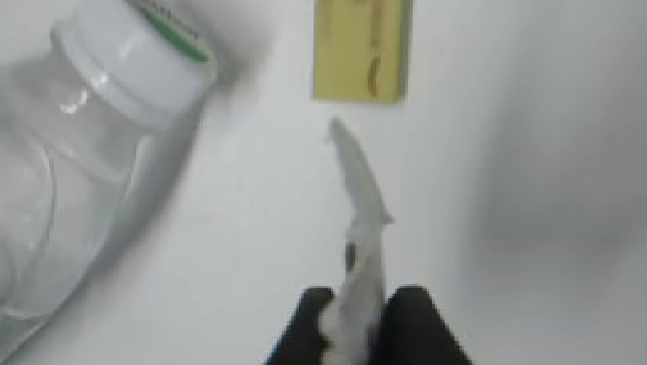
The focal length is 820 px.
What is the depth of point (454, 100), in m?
0.206
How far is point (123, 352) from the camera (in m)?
0.232
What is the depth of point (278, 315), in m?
0.226
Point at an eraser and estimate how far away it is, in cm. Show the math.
Pixel: (363, 2)
Endpoints: (316, 31), (410, 37)
Size in pixels = sqrt((410 - 316)^2 + (37 - 31)^2) = 94 px
True size: about 2.2 cm
Depth = focal length * true size / size in pixels = 820 * 2.2 / 94 = 19.2 cm
